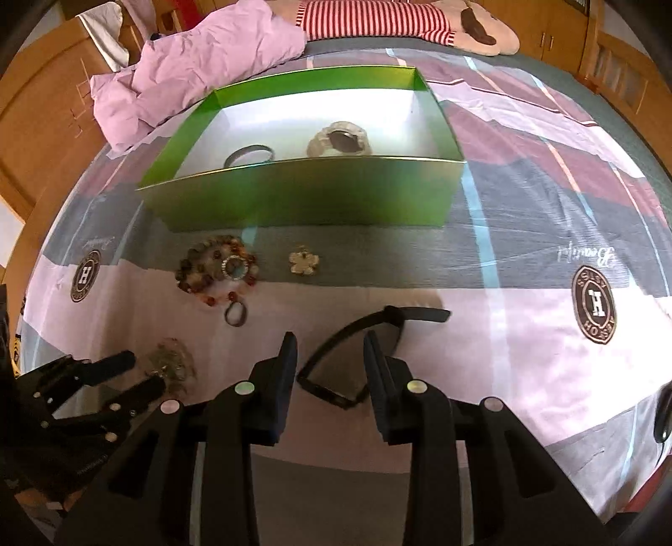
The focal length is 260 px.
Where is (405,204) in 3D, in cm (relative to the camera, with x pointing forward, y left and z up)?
(18.5, -5.5, 5.2)

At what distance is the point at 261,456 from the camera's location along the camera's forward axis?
139 millimetres

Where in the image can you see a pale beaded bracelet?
[338,140]

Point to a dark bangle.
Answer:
(248, 155)

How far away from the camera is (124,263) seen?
0.704 ft

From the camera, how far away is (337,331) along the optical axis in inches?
6.94

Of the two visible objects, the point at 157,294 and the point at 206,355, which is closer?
the point at 206,355

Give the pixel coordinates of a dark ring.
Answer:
[235,313]

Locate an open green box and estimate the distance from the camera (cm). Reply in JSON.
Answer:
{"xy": [303, 201], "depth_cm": 19.2}

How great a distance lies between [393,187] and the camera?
0.559 feet

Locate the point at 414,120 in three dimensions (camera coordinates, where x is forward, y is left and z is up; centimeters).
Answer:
(27.0, -10.3, 19.0)

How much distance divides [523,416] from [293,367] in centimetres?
16.8

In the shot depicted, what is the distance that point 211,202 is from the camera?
0.642ft

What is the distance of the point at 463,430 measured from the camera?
0.210ft

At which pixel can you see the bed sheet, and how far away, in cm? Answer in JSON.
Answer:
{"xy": [504, 336], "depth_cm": 15.7}

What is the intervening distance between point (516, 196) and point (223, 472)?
304 millimetres

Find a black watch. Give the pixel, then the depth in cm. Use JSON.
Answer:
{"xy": [348, 357], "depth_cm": 16.7}

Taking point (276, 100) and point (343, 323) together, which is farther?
point (276, 100)

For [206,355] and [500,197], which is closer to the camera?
[206,355]

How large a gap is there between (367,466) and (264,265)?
171 mm

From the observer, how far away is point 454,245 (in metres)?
0.196

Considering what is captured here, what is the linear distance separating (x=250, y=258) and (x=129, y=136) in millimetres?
488

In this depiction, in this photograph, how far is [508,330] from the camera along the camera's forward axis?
15.7 centimetres
